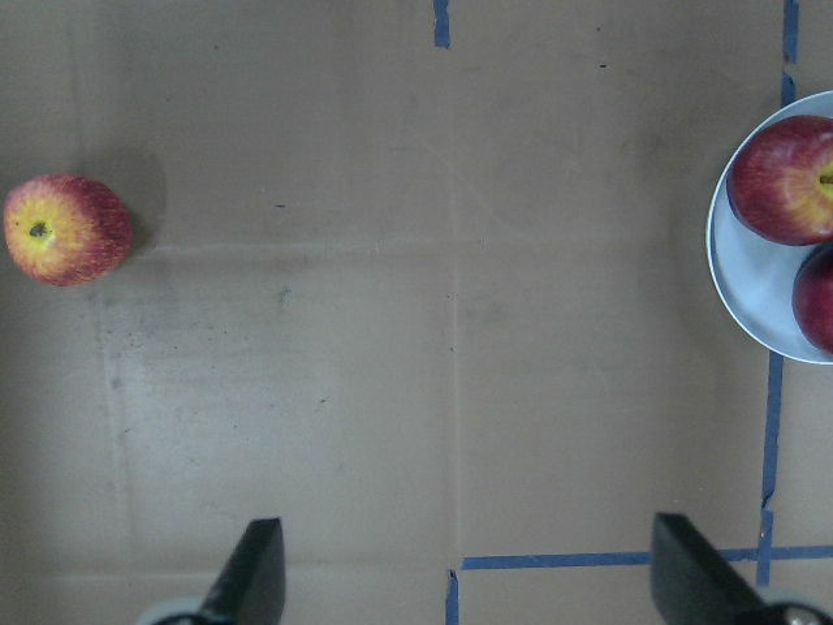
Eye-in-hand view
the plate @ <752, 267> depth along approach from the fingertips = 10.5 in
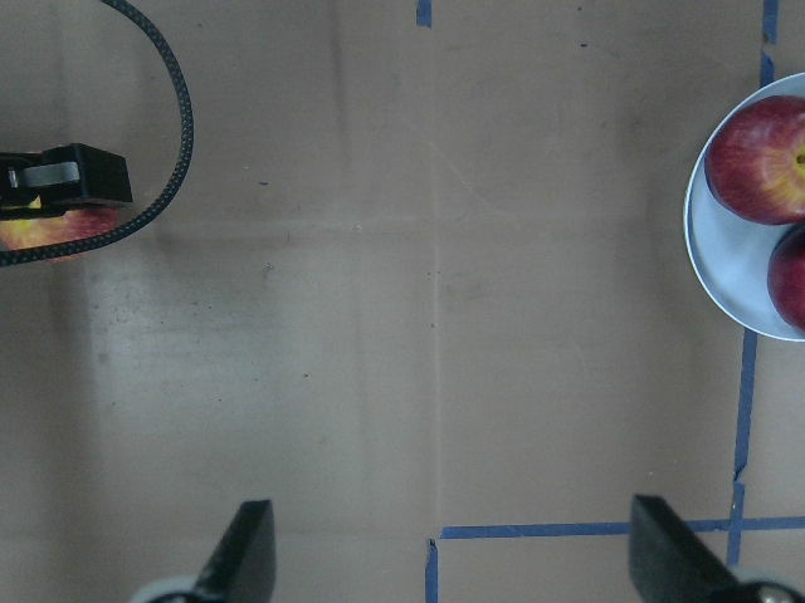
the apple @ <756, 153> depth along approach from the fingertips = 7.6 in
